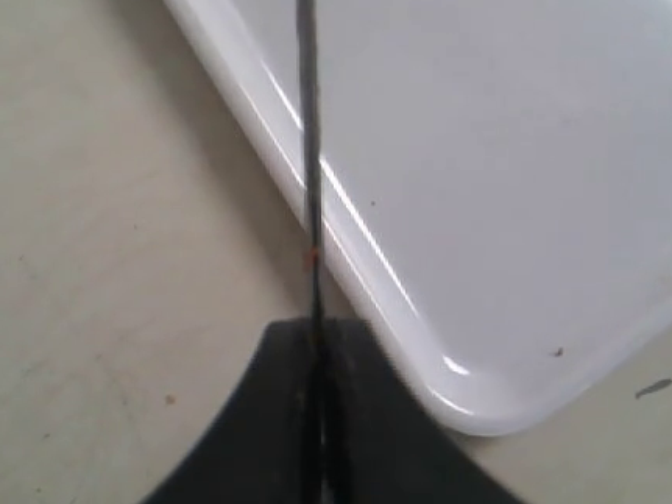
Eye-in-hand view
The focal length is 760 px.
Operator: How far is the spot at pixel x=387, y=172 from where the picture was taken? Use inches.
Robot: Around 9.3 in.
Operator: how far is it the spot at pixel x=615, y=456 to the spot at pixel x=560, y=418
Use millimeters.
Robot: Around 21 mm.
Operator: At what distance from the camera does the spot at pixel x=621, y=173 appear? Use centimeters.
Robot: Around 25.4 cm.
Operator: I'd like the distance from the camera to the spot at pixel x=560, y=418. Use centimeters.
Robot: Around 24.9 cm.
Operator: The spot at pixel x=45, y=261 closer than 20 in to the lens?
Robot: Yep.
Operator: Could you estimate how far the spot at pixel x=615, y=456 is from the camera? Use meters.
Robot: Around 0.252 m.
